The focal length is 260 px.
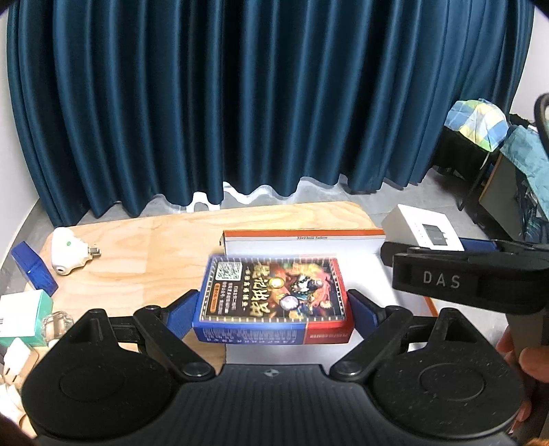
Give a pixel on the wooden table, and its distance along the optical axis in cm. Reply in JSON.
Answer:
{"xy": [137, 247], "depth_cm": 32.7}

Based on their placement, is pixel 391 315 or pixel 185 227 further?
pixel 185 227

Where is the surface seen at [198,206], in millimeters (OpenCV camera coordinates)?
(-300, -101, 963)

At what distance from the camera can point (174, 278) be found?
30.0 centimetres

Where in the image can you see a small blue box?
(34,270)

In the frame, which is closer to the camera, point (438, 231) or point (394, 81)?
point (438, 231)

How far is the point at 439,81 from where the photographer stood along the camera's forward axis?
871mm

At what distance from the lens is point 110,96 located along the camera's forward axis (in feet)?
1.937

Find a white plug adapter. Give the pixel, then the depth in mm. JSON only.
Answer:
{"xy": [69, 254], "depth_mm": 257}

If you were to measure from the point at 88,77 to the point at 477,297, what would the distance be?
98.3 cm

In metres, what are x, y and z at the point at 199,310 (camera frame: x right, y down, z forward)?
(-0.040, 0.041, 0.127)

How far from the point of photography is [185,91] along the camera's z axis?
0.704 m

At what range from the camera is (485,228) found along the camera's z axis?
3.395 ft

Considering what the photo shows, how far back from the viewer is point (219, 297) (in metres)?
0.135

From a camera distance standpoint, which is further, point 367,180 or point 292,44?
point 367,180

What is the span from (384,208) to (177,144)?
0.882 m

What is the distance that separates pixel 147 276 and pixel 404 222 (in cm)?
29.4

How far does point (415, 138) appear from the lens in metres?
1.007

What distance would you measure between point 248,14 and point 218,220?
68.8 centimetres

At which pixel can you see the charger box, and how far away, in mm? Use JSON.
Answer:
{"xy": [422, 230], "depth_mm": 169}

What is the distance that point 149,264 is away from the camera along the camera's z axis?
30.9cm
